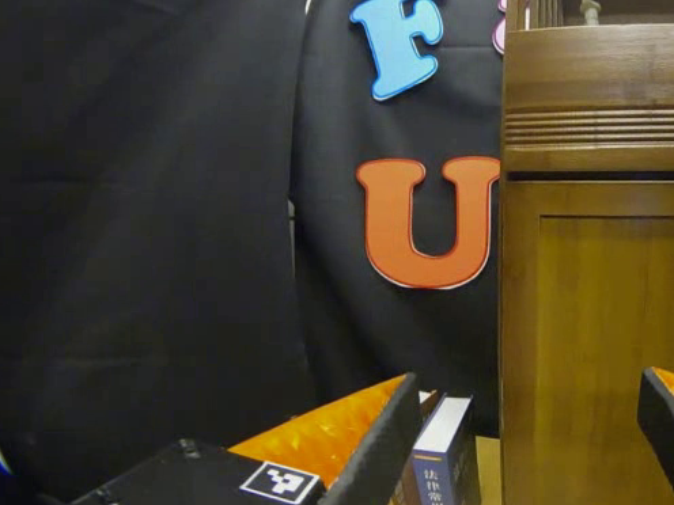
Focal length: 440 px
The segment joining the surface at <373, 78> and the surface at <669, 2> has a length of 0.630 m.
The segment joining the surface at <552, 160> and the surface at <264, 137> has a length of 0.647 m.
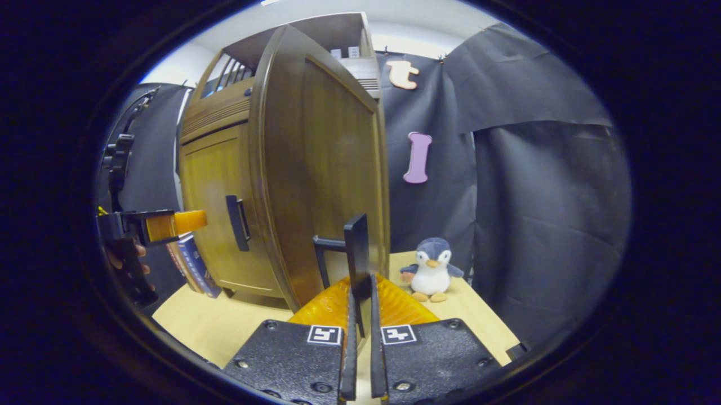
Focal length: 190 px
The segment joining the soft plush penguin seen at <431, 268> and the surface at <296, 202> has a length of 0.424 m.
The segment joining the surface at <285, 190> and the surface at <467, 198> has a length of 1.036 m.
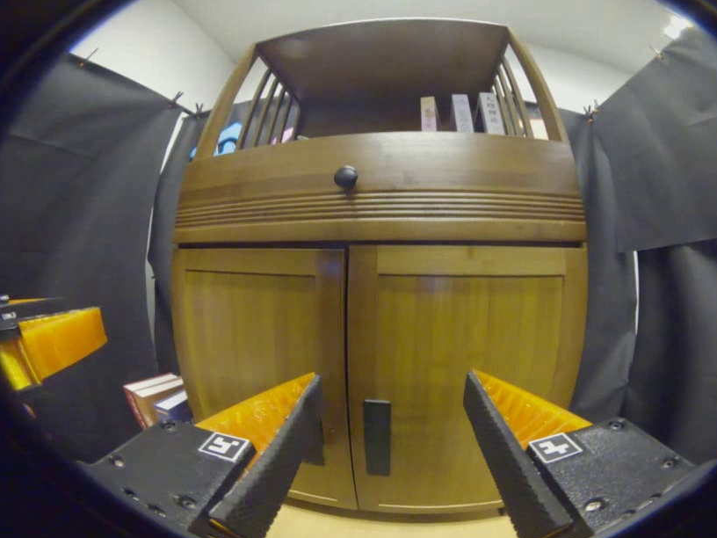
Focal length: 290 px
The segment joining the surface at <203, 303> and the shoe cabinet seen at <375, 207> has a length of 0.263 m.
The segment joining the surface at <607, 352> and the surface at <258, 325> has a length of 1.068 m.
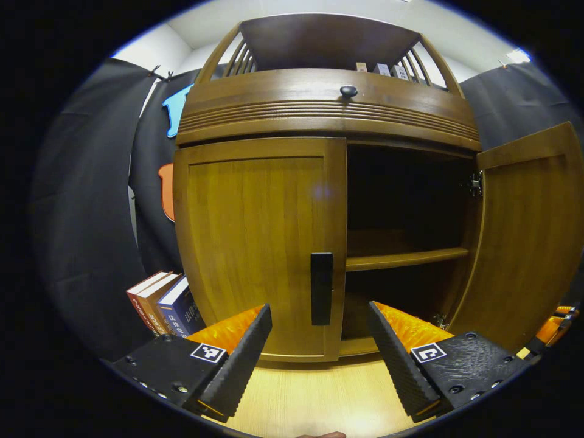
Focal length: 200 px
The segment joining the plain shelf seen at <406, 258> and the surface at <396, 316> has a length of 0.189 m.
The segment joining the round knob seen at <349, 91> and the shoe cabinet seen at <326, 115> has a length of 0.057 m.
